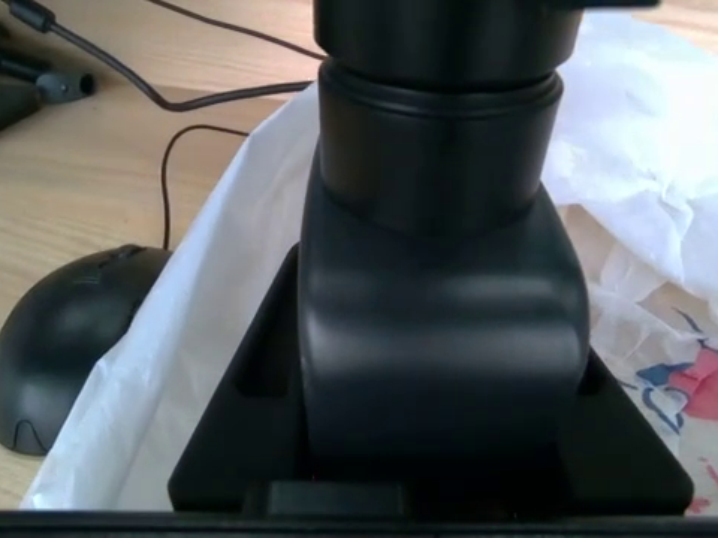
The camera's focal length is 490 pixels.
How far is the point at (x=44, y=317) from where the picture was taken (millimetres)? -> 166 mm
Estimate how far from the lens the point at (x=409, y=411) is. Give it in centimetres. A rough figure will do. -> 7 cm
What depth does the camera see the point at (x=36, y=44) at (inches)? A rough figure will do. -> 16 in
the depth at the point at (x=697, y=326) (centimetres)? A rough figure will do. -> 19 cm
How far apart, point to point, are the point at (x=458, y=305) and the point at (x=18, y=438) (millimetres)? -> 162 mm
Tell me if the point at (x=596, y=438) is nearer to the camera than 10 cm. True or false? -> true
